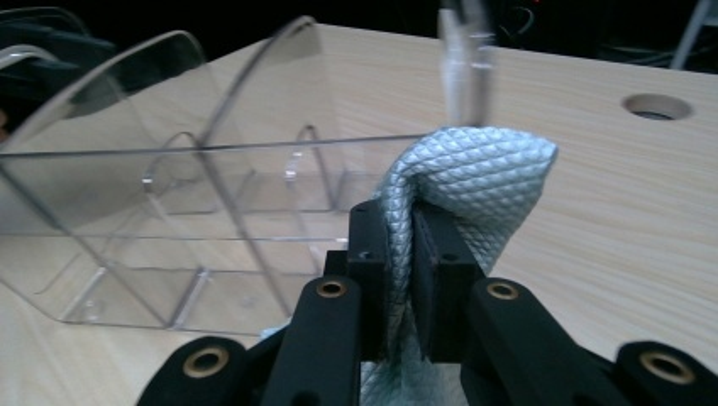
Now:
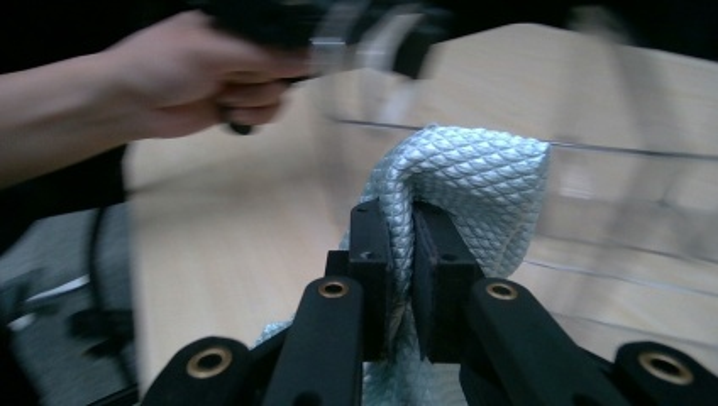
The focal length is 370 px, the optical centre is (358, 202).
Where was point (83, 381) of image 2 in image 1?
out of view
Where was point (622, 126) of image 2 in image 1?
[351, 102]
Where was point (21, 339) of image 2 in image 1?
out of view
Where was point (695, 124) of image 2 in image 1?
[402, 91]
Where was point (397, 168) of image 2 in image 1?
moved
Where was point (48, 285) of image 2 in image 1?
out of view
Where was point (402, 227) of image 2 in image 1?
moved
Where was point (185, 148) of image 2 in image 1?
out of view
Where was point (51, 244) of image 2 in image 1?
out of view
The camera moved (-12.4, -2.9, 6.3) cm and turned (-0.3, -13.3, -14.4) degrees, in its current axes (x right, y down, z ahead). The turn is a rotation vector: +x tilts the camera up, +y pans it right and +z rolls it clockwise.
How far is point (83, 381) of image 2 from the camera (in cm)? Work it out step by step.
Same point in image 1: out of view, so can't triangulate
Estimated depth ~ 88.7 cm
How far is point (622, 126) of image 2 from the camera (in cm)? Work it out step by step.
Same point in image 1: (351, 102)
Lens distortion: small
Corrected for the turn = (351, 102) rotated by (0.3, 13.3, 14.4) degrees = (464, 109)
Shift in x = 464 - 622 = -158 px
Pixels from centre = 464 - 358 = 106 px
Depth = (focal length * move right - pixels from centre * move ahead) / shift = (370 * (-12.4) - 106 * 6.3) / (-158) = (-4588 - 667.8) / (-158) = -5255.8 / (-158) = 33.3 cm
